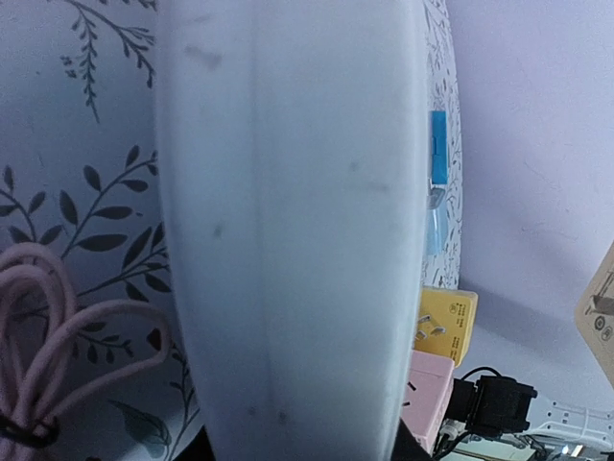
Looking through the camera, the spot at pixel (102, 228) is about 72 mm away.
The range from the camera to the spot at pixel (521, 377) is 512 mm.
From the lens, the spot at pixel (457, 58) is about 459 mm away.
Seen from the camera, the spot at pixel (500, 206) lies at a depth of 484 mm.
A string stretched from the spot at pixel (520, 352) to the spot at pixel (102, 228) would measure 691 mm.
